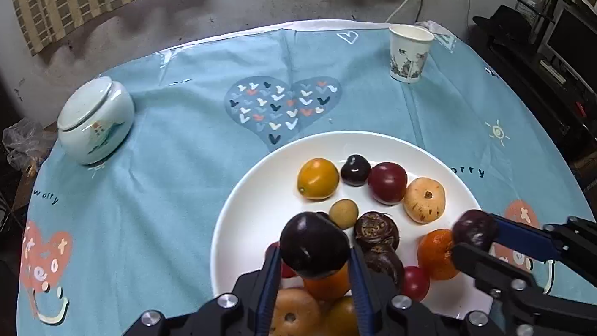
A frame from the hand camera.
Q: If you set the paper cup next to the red fruit at x=387, y=180 on a table, which would be smaller?
A: red fruit
Q: To end up at the red fruit at x=387, y=180, should the light blue cloth at x=138, y=216 be nudged left or right?
A: right
Q: Horizontally in the photo, is the path from the white plate at x=265, y=199 to the paper cup to the right or to the left?
A: right
Q: For the paper cup to reach the light blue cloth at x=138, y=216, which vertical direction in the image does it need to move?
A: down
Q: Which direction on screen, down or up, brings the red fruit at x=387, y=180 to the paper cup?
A: up
